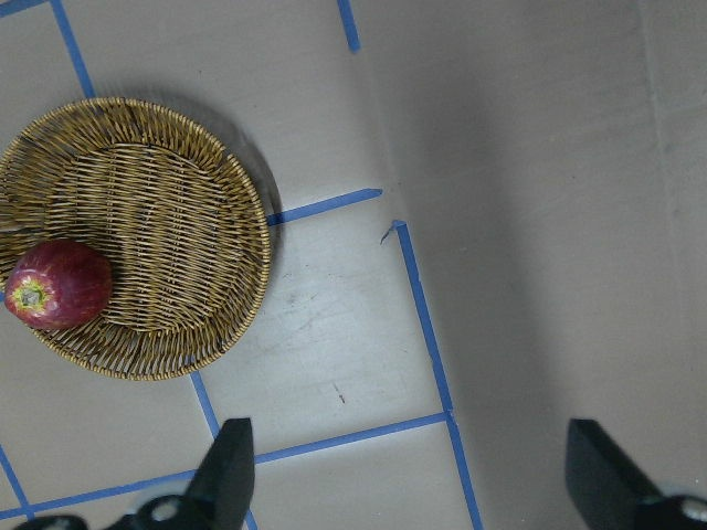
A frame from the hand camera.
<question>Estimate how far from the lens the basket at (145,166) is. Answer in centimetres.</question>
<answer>Along the camera's viewing axis, the basket at (145,166) is 45.4 cm out.</answer>
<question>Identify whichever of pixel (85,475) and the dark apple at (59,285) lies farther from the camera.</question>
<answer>Between pixel (85,475) and the dark apple at (59,285), the object deeper in the scene is pixel (85,475).</answer>
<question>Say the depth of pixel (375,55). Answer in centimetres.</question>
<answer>Looking through the camera, pixel (375,55) is about 43.9 cm away.</answer>
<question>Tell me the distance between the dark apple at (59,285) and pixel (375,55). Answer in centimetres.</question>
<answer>From the dark apple at (59,285) to pixel (375,55) it is 32.4 cm.</answer>
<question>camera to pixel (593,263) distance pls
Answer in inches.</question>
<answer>The range from the camera to pixel (593,263) is 18.7 in.</answer>
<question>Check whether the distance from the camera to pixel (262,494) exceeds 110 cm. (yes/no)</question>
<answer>no</answer>
